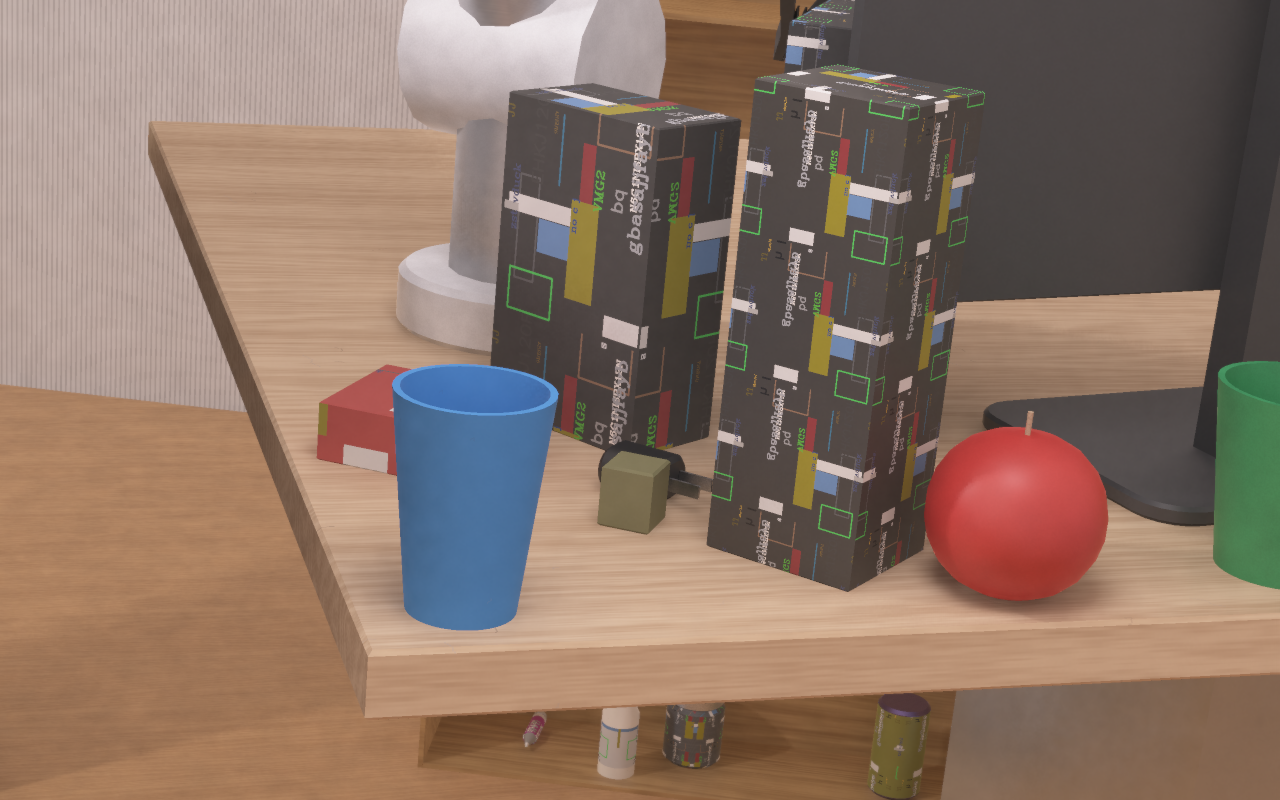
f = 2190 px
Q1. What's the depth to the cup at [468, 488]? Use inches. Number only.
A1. 33.2

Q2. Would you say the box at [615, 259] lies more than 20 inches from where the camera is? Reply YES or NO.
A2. YES.

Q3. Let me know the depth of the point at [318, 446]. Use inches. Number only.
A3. 41.0

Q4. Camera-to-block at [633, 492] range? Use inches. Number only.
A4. 38.7

